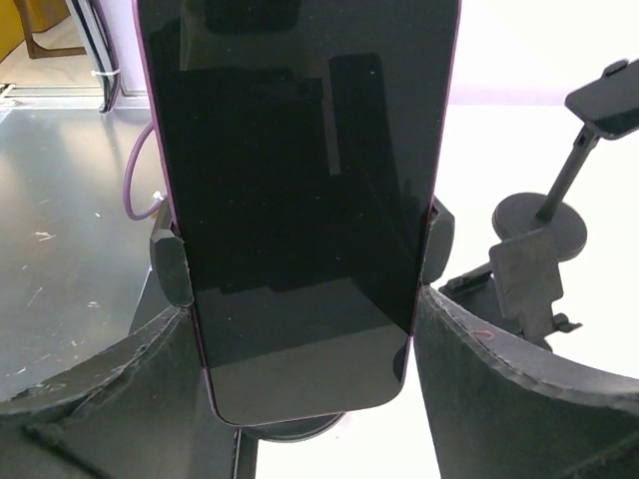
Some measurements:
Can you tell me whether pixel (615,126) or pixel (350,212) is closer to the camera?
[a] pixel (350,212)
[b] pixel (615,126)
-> a
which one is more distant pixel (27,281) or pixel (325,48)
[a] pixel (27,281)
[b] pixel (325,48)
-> a
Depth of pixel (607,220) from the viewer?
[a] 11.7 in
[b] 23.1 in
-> b
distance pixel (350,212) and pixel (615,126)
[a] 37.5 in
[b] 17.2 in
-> b
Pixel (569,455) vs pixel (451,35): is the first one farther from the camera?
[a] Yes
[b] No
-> b
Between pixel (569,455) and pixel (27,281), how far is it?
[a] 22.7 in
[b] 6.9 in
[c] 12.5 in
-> a
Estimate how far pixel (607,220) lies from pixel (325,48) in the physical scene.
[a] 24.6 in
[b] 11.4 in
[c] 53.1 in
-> a
